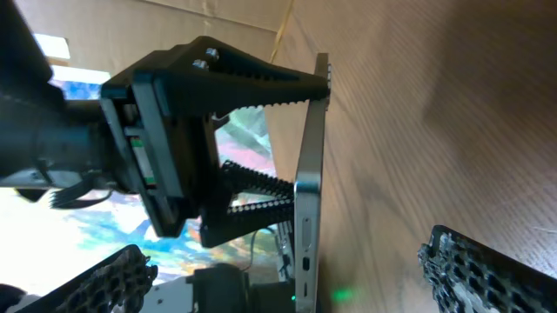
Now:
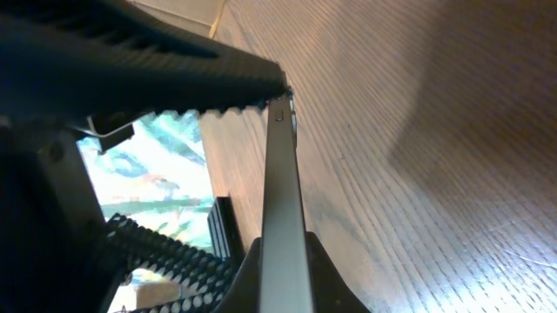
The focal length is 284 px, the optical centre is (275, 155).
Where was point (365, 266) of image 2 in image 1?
[404, 236]
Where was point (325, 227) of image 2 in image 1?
[373, 206]
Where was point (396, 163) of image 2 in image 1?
[431, 151]
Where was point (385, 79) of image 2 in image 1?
[425, 81]
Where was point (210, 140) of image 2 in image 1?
[275, 134]
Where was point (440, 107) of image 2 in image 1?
[467, 104]
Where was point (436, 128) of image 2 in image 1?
[463, 122]
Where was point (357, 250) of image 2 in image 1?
[397, 224]
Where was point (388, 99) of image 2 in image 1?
[427, 98]
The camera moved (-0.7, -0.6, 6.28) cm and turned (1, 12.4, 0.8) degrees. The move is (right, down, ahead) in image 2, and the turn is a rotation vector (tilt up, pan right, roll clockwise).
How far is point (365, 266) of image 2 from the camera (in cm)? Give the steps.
Match in image 1: (404, 236)
Lens distortion: small
With the camera's turn undone = (404, 236) rotated by (-1, -12.4, -0.8) degrees = (337, 234)
Shift in y = 234 − 266 = -32 px
Pixels from centre = 234 − 155 = 79 px
Depth = (focal length × move down − pixels from centre × move ahead) / shift = (284 × (-0.6) − 79 × 6.28) / (-32) = (-170.4 − 496.12) / (-32) = -666.52 / (-32) = 20.8 cm
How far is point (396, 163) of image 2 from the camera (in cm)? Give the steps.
Match in image 1: (431, 151)
Lens distortion: small
With the camera's turn undone = (431, 151) rotated by (-1, -12.4, -0.8) degrees = (358, 155)
Shift in x = 358 − 396 = -38 px
Pixels from centre = 358 − 275 = 83 px
Depth = (focal length × move right − pixels from centre × move ahead) / shift = (284 × (-0.7) − 83 × 6.28) / (-38) = (-198.8 − 521.24) / (-38) = -720.04 / (-38) = 18.9 cm
